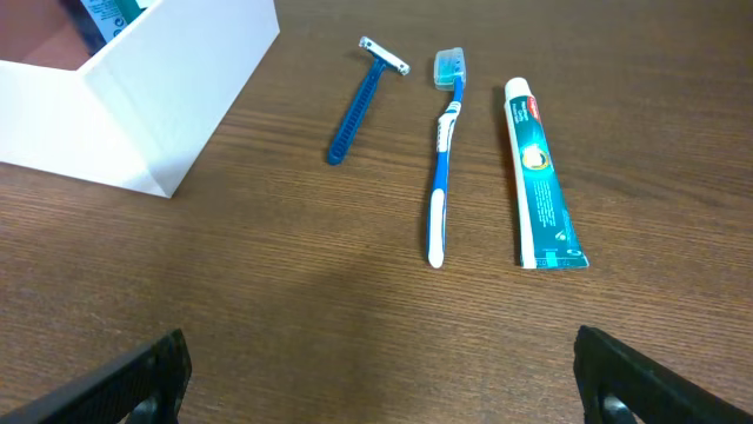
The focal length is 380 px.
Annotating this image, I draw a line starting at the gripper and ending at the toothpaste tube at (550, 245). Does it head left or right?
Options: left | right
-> right
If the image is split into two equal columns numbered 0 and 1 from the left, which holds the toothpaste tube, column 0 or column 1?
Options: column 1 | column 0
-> column 1
